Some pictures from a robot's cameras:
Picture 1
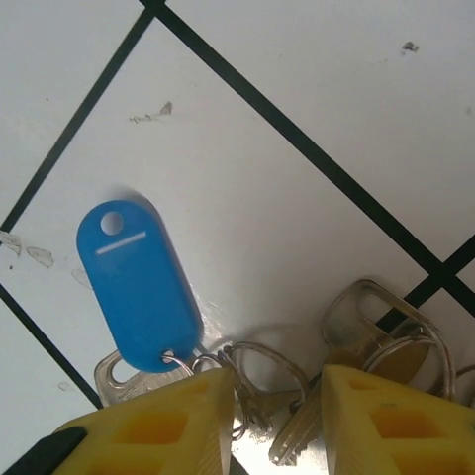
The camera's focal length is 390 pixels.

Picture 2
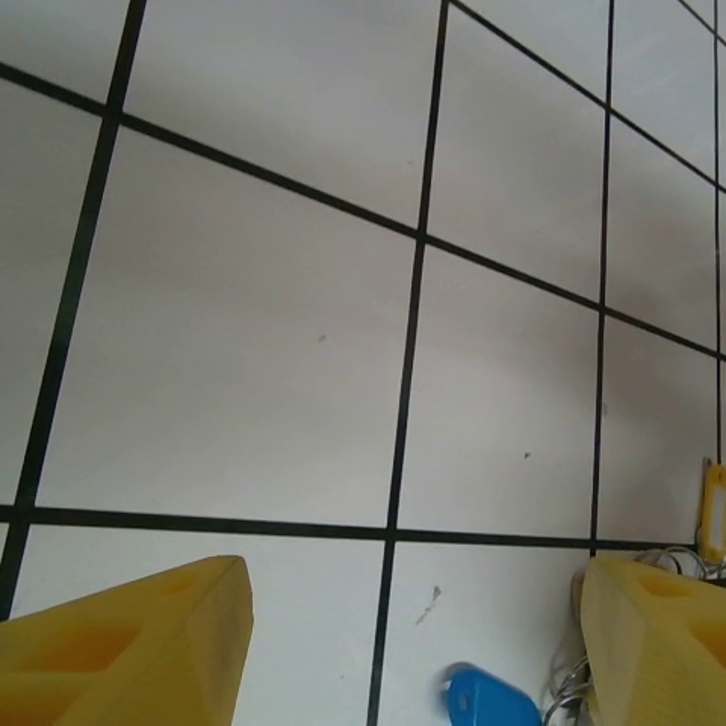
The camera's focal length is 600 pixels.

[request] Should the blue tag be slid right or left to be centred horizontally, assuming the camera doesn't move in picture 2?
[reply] left
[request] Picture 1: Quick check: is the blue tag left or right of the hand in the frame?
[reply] left
